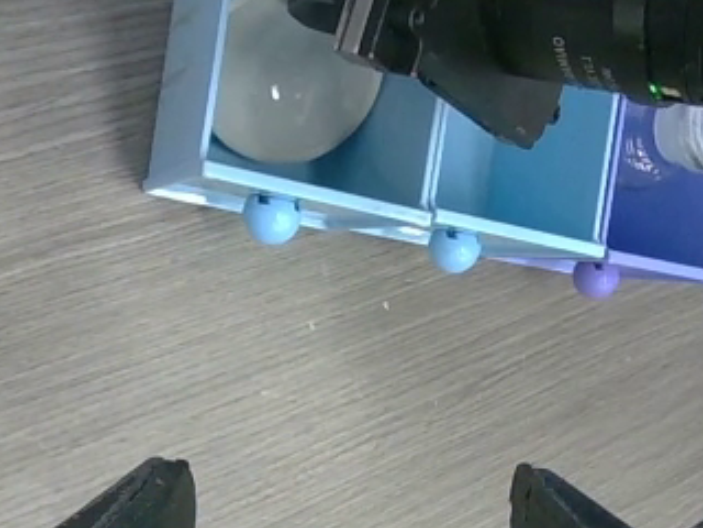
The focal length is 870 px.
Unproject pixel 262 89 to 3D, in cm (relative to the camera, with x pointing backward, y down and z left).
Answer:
(-30.0, -5.8, 3.0)

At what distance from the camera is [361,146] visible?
31.6 cm

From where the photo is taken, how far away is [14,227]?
0.286 m

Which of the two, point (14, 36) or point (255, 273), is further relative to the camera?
point (255, 273)

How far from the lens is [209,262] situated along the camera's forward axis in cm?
31.9

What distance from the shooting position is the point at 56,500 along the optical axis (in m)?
0.293

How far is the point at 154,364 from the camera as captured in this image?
309 mm

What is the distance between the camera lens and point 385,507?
1.176ft

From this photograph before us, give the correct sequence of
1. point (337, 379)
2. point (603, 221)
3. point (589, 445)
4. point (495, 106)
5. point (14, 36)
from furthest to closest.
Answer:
1. point (589, 445)
2. point (337, 379)
3. point (603, 221)
4. point (14, 36)
5. point (495, 106)

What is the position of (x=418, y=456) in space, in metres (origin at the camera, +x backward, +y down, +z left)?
(-0.366, 0.083, -0.029)

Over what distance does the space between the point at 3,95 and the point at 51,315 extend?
2.83 inches

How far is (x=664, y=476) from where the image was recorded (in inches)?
17.41

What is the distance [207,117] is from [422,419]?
178 mm

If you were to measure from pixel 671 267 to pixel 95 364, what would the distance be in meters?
0.217

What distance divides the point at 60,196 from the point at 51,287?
30mm

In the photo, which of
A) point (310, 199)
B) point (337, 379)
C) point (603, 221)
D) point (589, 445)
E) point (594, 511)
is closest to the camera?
point (594, 511)

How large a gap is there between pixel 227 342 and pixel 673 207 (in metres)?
0.196

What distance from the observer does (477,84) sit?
0.680 ft

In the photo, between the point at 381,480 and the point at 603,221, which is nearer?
the point at 603,221

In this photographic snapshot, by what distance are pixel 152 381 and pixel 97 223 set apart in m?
0.059

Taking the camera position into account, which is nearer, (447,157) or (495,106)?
(495,106)

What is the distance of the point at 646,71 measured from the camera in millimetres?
182

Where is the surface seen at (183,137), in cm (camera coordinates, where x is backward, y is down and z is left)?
(-26.3, -3.7, 5.0)
